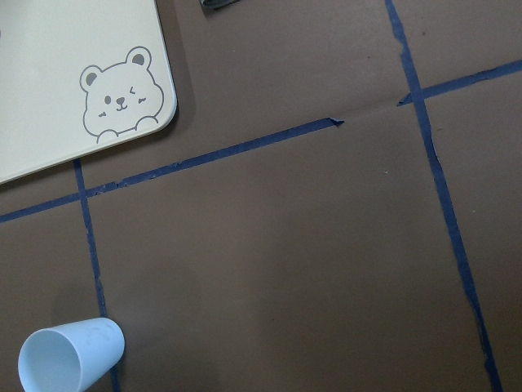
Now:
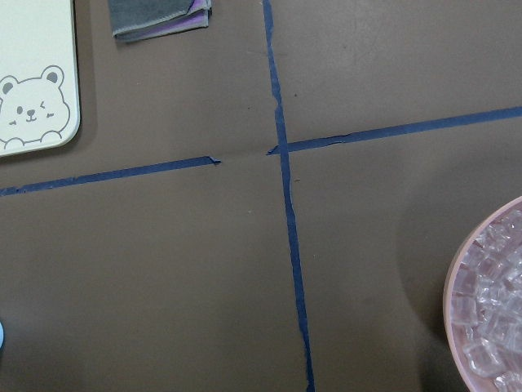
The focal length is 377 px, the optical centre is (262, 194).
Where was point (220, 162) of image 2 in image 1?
[343, 122]
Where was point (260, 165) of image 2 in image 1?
[392, 118]
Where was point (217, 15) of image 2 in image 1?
out of view
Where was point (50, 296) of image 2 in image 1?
[169, 293]
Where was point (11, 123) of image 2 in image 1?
[100, 115]
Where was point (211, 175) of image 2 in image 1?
[335, 138]
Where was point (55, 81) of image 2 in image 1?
[142, 63]
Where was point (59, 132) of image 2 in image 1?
[155, 117]
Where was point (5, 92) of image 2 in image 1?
[89, 83]
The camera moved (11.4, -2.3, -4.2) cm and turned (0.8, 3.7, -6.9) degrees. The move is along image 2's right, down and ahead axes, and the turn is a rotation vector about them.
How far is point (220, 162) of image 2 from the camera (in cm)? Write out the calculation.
Match in image 1: (343, 122)
Lens distortion: small
Corrected for the turn = (343, 122) rotated by (-0.8, -3.7, 6.9) degrees = (325, 137)
Parallax in x = 325 - 220 = 105 px
Pixels from centre = 325 - 262 = 63 px
Depth = (focal length · move right - pixels from centre · move ahead) / parallax = (377 · 11.4 - 63 · (-4.2)) / 105 = (4297.8 - (-264.6)) / 105 = 4562.4 / 105 = 43.5 cm
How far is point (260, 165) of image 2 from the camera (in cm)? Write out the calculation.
Match in image 1: (392, 118)
Lens distortion: small
Corrected for the turn = (392, 118) rotated by (-0.8, -3.7, 6.9) degrees = (373, 139)
Parallax in x = 373 - 260 = 113 px
Pixels from centre = 373 - 262 = 111 px
Depth = (focal length · move right - pixels from centre · move ahead) / parallax = (377 · 11.4 - 111 · (-4.2)) / 113 = (4297.8 - (-466.2)) / 113 = 4764 / 113 = 42.2 cm
